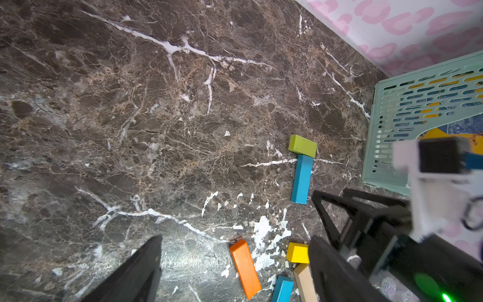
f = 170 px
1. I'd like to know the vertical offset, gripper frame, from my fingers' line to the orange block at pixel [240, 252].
Roughly 181 mm down.
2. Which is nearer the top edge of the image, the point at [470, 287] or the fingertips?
The fingertips are nearer the top of the image than the point at [470, 287].
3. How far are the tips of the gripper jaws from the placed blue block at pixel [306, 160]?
Around 283 mm, I'd say.
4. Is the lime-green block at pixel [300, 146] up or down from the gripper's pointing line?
In the gripper frame, pointing straight at the lime-green block at pixel [300, 146] requires the gripper to move down.
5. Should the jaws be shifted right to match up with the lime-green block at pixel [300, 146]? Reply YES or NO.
YES
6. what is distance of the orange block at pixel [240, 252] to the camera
283 mm or so.
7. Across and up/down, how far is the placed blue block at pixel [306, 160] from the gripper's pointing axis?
Move the gripper 141 mm right and 82 mm down.
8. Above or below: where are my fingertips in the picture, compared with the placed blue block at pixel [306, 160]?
In the picture, the fingertips are below the placed blue block at pixel [306, 160].
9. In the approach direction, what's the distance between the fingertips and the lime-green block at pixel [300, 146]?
Estimated 238 mm.
